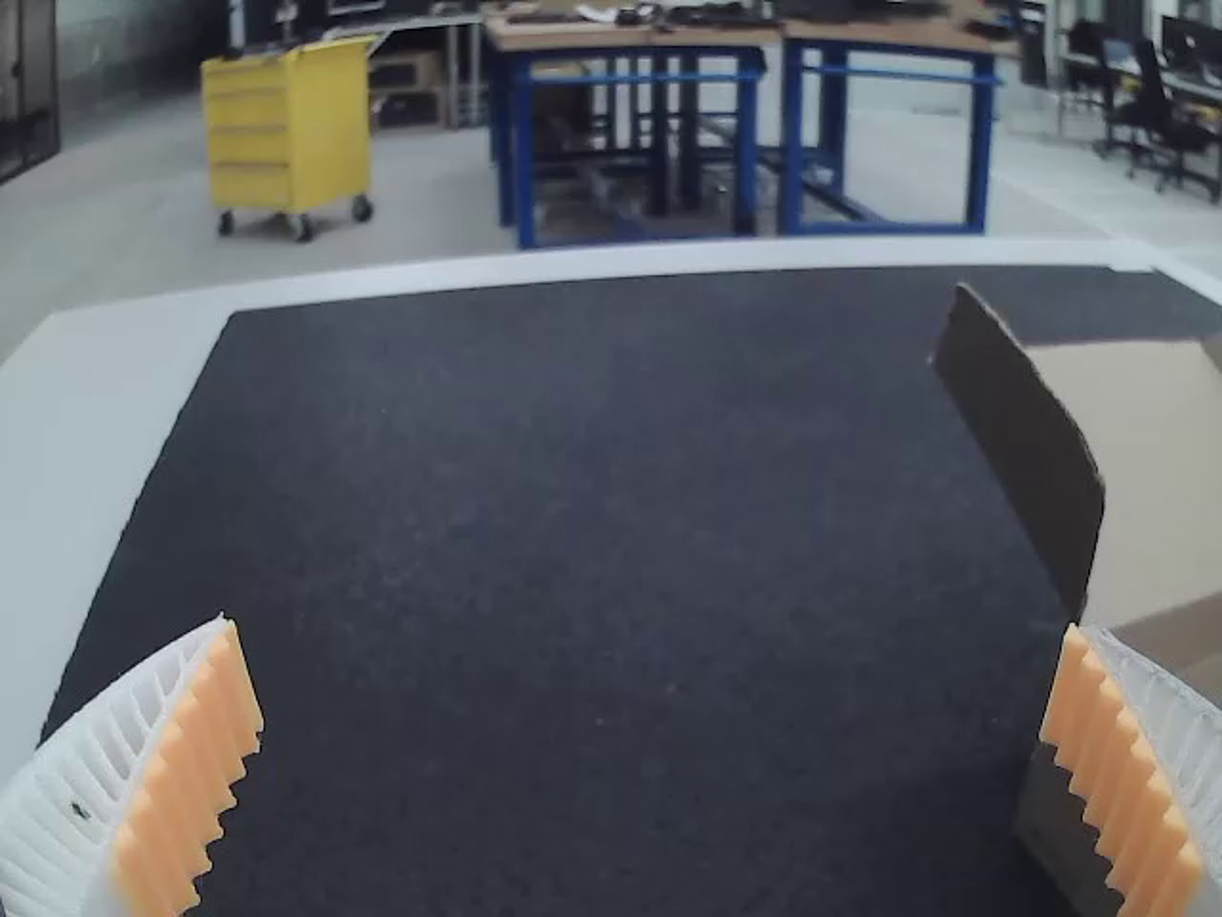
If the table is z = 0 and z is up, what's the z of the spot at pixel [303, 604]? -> 0.0 centimeters
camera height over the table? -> 28.0 centimeters
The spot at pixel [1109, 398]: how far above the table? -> 12.9 centimeters
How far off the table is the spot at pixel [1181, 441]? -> 11.8 centimeters
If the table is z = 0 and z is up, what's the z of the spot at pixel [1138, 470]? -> 11.5 centimeters
